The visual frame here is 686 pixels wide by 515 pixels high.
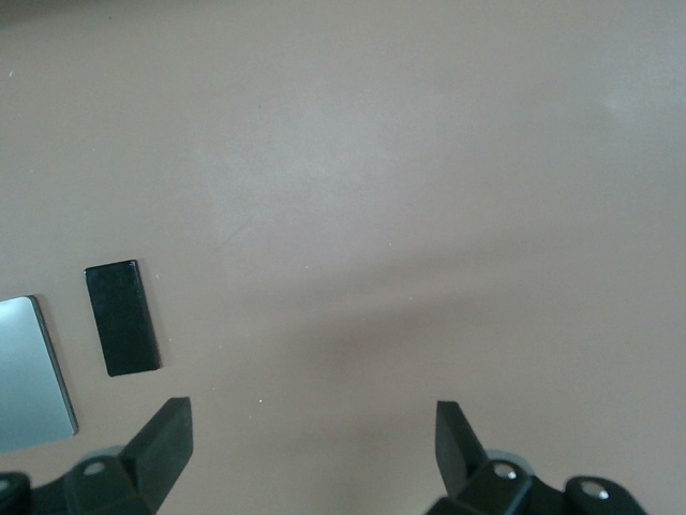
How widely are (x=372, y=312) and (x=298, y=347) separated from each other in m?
0.115

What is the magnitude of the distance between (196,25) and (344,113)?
0.735 feet

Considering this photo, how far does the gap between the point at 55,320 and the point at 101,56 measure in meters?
0.367

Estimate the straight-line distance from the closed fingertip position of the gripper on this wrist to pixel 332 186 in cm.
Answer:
42.7

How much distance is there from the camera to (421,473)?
601 millimetres

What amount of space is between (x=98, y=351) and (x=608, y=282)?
2.377ft

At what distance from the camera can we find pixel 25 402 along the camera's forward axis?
22.98 inches

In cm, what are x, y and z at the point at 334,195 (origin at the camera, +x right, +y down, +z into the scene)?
(-1.5, -8.6, 56.1)

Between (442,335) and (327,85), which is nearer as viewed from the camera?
(327,85)

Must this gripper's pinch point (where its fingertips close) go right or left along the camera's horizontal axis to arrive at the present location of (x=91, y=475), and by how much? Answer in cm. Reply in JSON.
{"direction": "left", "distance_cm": 5.3}

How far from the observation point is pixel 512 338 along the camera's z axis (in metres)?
0.581

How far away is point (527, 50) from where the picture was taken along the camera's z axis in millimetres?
540

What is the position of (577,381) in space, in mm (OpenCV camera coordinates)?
(330, 174, 586)

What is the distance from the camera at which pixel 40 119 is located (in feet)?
1.809

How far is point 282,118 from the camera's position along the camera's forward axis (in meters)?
0.550

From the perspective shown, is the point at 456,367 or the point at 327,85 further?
the point at 456,367

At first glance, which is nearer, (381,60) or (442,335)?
(381,60)

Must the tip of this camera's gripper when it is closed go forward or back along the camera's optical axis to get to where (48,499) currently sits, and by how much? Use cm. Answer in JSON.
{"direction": "back", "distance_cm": 6.2}

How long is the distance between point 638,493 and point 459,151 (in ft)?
1.838

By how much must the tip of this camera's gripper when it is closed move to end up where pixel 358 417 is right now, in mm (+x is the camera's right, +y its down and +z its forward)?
(29, 168, 430)

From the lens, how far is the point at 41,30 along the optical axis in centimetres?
53.9

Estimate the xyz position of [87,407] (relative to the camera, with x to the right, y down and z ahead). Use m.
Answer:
(-0.374, 0.214, 0.594)

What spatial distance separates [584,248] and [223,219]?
49.7 cm

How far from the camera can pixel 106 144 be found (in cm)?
55.4

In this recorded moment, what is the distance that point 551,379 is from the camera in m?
0.586
